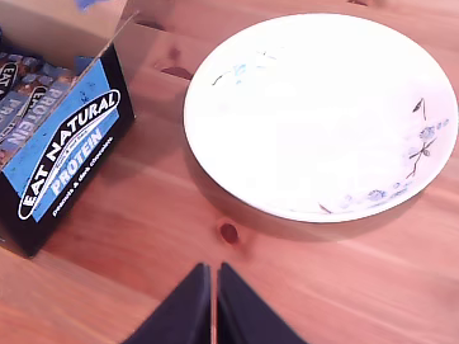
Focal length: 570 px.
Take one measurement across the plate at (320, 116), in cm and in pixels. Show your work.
Actual size: about 19.6 cm
Edges: (184, 118), (458, 118)
Size in pixels = 458 - 184 = 274 px
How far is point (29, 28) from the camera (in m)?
0.440
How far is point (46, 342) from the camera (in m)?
0.380
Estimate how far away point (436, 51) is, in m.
0.490
